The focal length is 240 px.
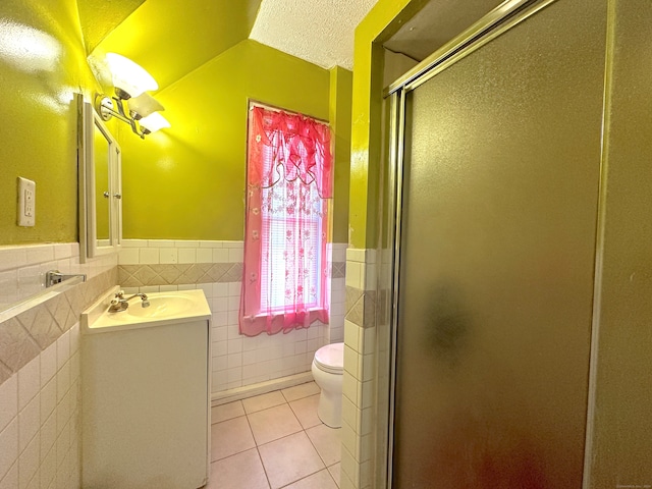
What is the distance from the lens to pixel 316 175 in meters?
2.03

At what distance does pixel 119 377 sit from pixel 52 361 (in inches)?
14.1

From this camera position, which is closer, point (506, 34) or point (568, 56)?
point (568, 56)

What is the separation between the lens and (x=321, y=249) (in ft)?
6.95

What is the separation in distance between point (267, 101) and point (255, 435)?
235 centimetres

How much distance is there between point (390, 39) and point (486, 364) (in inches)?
50.0

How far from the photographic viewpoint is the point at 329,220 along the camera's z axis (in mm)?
2125

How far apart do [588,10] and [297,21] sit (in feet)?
5.33

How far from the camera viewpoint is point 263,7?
1.51 metres

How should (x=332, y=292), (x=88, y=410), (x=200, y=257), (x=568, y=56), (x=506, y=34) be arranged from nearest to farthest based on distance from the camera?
(x=568, y=56) → (x=506, y=34) → (x=88, y=410) → (x=200, y=257) → (x=332, y=292)

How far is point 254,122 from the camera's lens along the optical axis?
6.01 feet

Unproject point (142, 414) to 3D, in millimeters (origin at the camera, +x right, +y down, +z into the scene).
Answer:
(-807, 745, 1056)

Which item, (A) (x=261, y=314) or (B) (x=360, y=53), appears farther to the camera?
(A) (x=261, y=314)

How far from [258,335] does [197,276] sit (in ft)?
2.16

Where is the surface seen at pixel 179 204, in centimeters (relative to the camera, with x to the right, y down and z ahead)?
(-103, -28, 170)

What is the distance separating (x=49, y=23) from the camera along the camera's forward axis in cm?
73

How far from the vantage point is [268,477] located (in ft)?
4.08

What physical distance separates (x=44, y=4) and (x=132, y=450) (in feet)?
5.38

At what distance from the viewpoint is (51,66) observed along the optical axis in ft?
2.45

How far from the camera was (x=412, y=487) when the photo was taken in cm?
96

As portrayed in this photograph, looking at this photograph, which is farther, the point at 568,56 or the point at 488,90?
the point at 488,90

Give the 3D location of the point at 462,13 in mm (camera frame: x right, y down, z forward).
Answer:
(504, -855, 891)

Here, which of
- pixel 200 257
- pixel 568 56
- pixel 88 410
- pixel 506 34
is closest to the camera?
pixel 568 56
